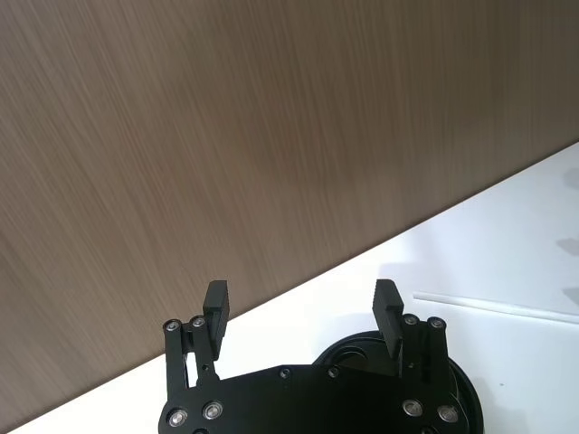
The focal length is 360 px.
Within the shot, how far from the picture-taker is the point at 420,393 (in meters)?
0.113

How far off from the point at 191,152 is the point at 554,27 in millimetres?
528

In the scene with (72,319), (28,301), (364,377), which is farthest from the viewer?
(72,319)

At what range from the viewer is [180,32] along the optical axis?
12.16 inches

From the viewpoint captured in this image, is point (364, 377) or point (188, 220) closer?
point (364, 377)

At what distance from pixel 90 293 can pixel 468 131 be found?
502 millimetres

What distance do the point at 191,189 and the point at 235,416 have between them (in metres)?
0.274

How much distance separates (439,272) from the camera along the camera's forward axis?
399 millimetres

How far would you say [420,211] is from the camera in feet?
1.631

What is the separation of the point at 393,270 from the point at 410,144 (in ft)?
0.535

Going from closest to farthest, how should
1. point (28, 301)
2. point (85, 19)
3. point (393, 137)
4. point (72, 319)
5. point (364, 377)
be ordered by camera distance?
point (364, 377) → point (85, 19) → point (28, 301) → point (72, 319) → point (393, 137)

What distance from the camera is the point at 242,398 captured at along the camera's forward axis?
11.4 cm

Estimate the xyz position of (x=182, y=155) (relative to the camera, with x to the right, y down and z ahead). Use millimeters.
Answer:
(-102, -60, 341)

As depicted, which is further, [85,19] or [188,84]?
[188,84]

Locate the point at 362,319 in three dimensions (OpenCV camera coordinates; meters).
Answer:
(0.076, 0.104, 0.366)

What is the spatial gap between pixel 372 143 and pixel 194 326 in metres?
0.338

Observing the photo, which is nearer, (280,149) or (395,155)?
(280,149)

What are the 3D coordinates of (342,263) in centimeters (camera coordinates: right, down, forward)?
(7.0, 5.9, 46.8)

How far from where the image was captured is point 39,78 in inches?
10.95

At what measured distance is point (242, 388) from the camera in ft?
0.384

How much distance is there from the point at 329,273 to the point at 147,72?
0.985 ft

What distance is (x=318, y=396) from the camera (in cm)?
11.4

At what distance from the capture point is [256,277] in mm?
418
